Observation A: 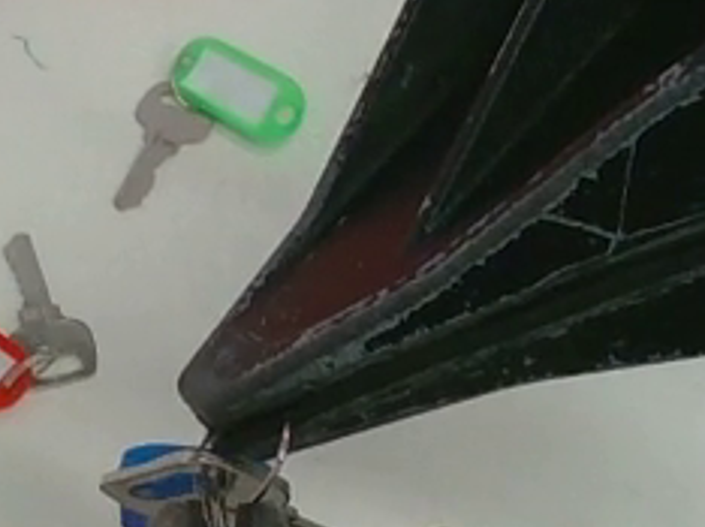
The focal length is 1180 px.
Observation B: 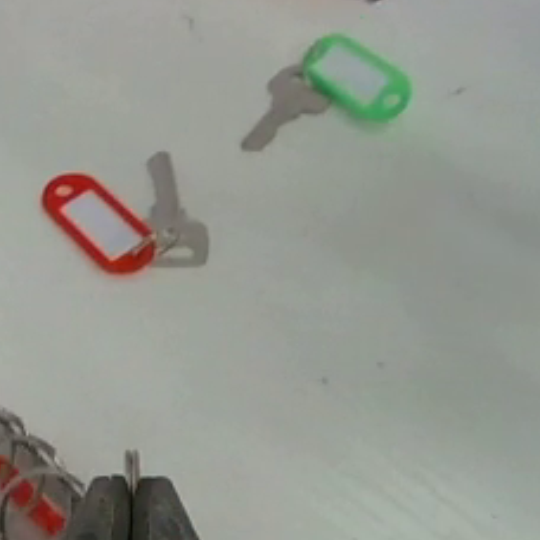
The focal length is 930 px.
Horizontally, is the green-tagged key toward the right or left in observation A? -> left
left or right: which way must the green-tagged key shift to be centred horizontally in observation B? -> left
